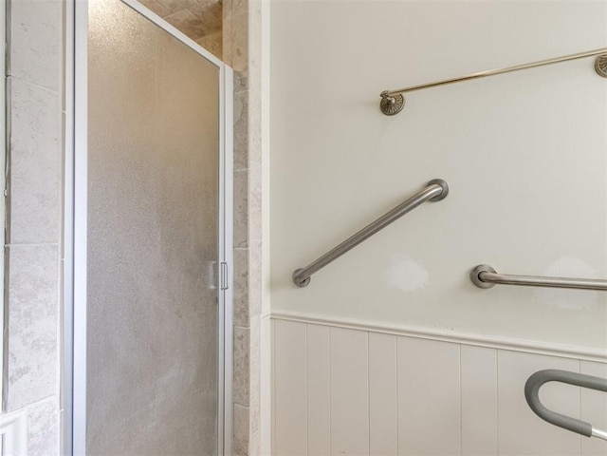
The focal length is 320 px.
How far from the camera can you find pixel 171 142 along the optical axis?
2.80 feet

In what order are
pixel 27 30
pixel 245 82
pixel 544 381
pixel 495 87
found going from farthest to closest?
pixel 245 82 → pixel 495 87 → pixel 544 381 → pixel 27 30

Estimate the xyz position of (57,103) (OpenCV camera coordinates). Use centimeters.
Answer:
(-46, -23, 59)

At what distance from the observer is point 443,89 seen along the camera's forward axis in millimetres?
892

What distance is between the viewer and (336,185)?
1.03 m

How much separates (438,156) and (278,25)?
2.44ft

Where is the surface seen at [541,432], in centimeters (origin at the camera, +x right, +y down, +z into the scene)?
(59, 51, 79)

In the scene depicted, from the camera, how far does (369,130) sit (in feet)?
3.23

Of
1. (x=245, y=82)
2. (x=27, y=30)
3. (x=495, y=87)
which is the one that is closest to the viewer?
(x=27, y=30)

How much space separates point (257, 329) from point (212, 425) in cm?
32

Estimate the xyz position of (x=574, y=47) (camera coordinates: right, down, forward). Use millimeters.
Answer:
(658, -439, 769)

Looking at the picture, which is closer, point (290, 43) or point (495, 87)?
point (495, 87)

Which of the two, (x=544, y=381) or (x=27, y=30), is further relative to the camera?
(x=544, y=381)

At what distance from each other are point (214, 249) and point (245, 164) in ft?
0.96

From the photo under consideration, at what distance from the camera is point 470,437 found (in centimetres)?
86

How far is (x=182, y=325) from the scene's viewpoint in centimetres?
89

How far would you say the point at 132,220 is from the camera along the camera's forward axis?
0.75 m

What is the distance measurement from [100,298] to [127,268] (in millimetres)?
86

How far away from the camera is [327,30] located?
1.05 meters

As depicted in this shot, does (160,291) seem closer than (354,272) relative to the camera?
Yes

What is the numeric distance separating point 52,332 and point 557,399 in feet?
3.67

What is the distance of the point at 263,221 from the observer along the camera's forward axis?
3.69ft

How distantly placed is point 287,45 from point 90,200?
2.76 ft
